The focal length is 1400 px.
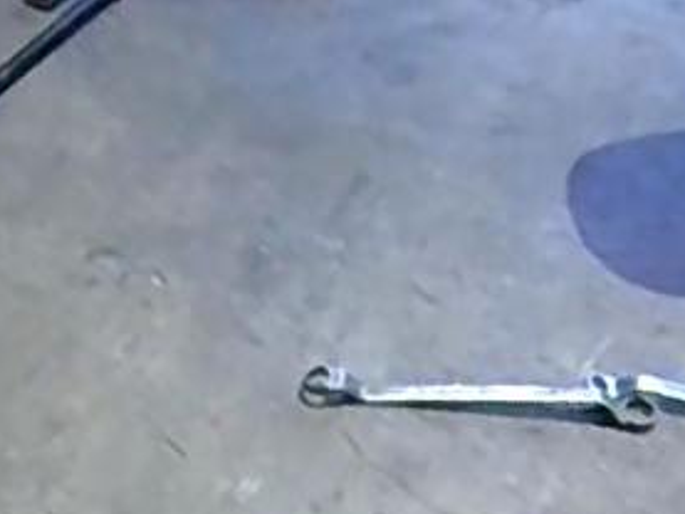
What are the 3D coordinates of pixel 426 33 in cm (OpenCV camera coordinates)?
(6.2, -16.6, 106.0)

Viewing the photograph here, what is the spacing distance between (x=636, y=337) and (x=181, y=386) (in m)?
0.275

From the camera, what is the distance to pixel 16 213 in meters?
0.853

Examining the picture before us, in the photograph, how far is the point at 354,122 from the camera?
95.7cm

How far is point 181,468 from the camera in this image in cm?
73.1

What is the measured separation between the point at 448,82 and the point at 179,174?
22.6 centimetres

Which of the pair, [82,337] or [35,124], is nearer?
[82,337]

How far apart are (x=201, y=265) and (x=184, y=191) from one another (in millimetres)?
71

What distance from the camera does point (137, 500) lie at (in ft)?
2.337

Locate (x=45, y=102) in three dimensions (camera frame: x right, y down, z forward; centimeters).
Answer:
(-19.6, -10.2, 91.9)

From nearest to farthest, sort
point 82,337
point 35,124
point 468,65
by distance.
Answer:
point 82,337, point 35,124, point 468,65

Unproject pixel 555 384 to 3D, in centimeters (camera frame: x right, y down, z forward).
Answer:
(12.0, 7.3, 80.6)

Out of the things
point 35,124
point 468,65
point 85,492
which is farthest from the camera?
point 468,65

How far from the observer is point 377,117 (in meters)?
0.964

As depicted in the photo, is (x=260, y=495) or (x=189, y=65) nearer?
(x=260, y=495)

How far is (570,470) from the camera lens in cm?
76.4

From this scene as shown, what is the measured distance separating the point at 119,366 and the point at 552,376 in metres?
0.248

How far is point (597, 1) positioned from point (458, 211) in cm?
31.1

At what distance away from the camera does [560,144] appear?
0.989 metres

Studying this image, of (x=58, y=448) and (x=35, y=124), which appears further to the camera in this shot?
(x=35, y=124)

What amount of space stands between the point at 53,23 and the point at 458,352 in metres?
0.375

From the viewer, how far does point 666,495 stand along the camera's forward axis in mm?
767

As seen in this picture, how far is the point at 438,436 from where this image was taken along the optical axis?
0.765 m
